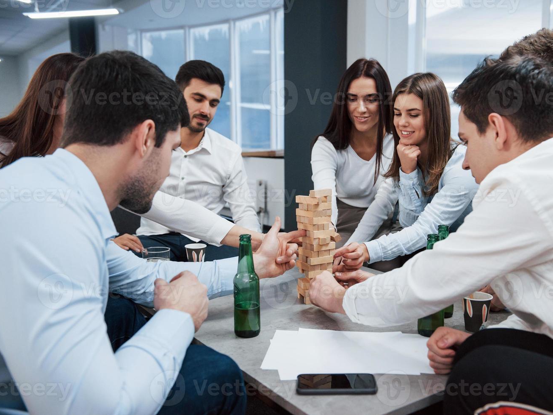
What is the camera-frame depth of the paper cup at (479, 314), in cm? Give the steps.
Edge pixels: (477, 291), (477, 331)
Physical span across the view ≈ 11.8 cm
Span in pixels = 331 - 291 = 40 px
Focal length ≈ 470 px
Depth = focal length · physical span / span in pixels = 470 · 11.8 / 40 = 138.7 cm
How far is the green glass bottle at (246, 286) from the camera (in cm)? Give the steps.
Edge pixels: (245, 233), (247, 338)
Physical span across the view ≈ 32.0 cm
Span in pixels = √((247 - 245)² + (338 - 233)²) = 105 px
Depth = focal length · physical span / span in pixels = 470 · 32.0 / 105 = 143.2 cm
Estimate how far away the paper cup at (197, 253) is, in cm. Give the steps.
Edge pixels: (185, 247), (206, 247)
Physical span across the view ≈ 8.5 cm
Span in pixels = 206 - 185 = 21 px
Depth = focal length · physical span / span in pixels = 470 · 8.5 / 21 = 190.2 cm
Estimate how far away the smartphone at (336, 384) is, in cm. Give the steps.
Edge pixels: (296, 385), (376, 384)
Physical span across the view ≈ 18.7 cm
Span in pixels = √((376 - 296)² + (385 - 384)²) = 80 px
Depth = focal length · physical span / span in pixels = 470 · 18.7 / 80 = 109.9 cm
